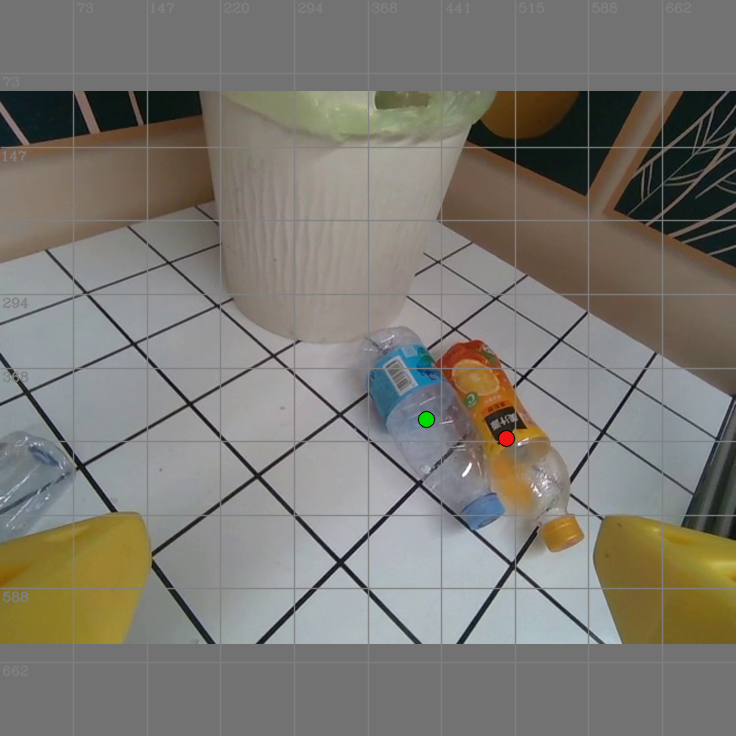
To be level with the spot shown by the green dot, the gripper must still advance 0.258 meters.
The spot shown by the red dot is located 0.316 meters from the end effector's fingertips.
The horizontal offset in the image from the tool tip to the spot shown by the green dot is 0.048 meters right.
